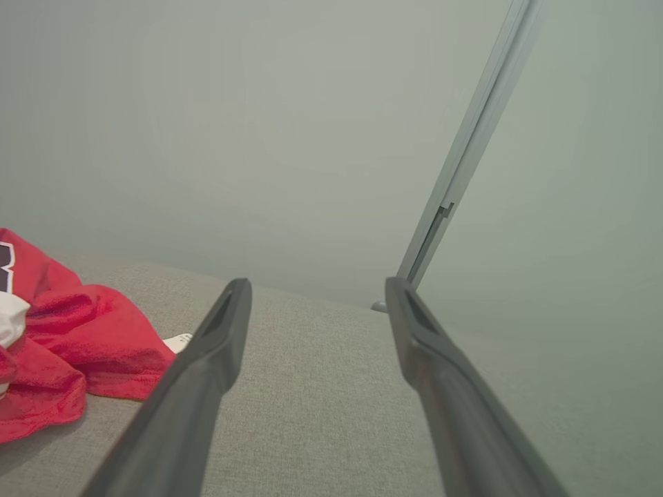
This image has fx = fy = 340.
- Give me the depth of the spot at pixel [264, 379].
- About 290 mm
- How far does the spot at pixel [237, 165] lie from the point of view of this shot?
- About 654 mm
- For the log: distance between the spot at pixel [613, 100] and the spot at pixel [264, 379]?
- About 833 mm
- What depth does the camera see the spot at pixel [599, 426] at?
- About 371 mm
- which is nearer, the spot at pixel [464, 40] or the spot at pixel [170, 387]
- The spot at pixel [170, 387]
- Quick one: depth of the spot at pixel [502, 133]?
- About 685 mm
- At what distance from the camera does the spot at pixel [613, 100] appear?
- About 668 mm
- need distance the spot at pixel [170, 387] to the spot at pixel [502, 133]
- About 767 mm
